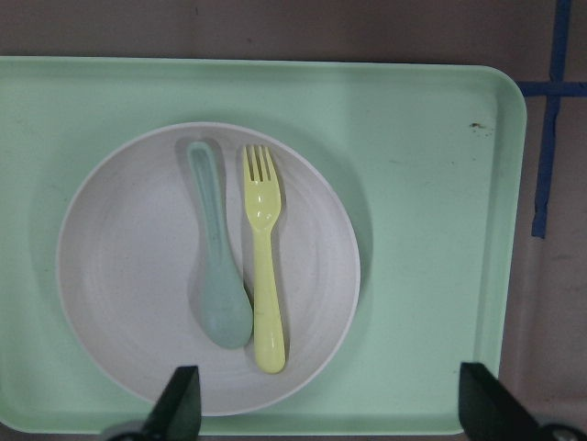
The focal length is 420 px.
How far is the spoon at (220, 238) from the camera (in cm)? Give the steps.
Actual size ≈ 13.7 cm
Edges: (215, 159), (227, 347)
Apparent size = √((227 − 215)² + (347 − 159)²) = 188 px
Distance = focal length × actual size ÷ apparent size = 420 × 13.7 ÷ 188 = 30.6 cm
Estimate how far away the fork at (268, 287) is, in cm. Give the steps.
Actual size ≈ 16.2 cm
Edges: (259, 145), (274, 372)
Apparent size = √((274 − 259)² + (372 − 145)²) = 227 px
Distance = focal length × actual size ÷ apparent size = 420 × 16.2 ÷ 227 = 30.0 cm
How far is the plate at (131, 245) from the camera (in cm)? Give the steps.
Actual size ≈ 20.5 cm
Edges: (61, 228), (355, 306)
Apparent size = √((355 − 61)² + (306 − 228)²) = 304 px
Distance = focal length × actual size ÷ apparent size = 420 × 20.5 ÷ 304 = 28.3 cm
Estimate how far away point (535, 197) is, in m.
0.303
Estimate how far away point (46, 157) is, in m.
0.288
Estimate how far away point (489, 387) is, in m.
0.126
